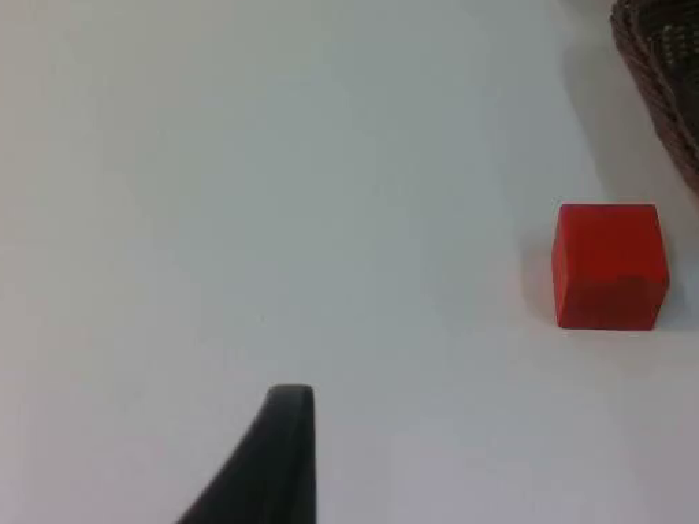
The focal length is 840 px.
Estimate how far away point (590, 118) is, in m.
0.559
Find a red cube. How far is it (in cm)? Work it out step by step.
Location: (610, 260)
Edges: (610, 205), (610, 329)
Size in pixels = 329 − 205 = 124 px
Physical size ≈ 6.6 cm
Distance from the camera = focal length × physical size ÷ size in pixels = 840 × 6.6 ÷ 124 = 44.7 cm
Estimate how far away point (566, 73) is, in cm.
59.0
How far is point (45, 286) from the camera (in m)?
0.504
